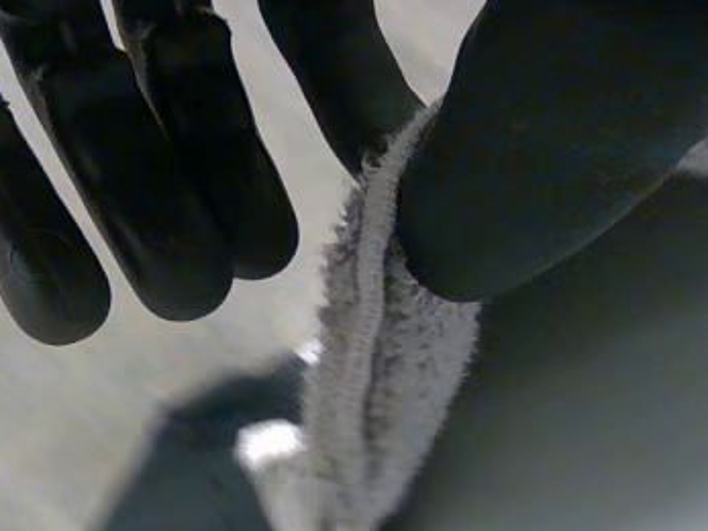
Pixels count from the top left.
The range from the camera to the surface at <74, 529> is 60cm.
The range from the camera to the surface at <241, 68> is 63cm.
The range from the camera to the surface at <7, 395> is 58cm.
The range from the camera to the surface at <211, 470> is 50cm.
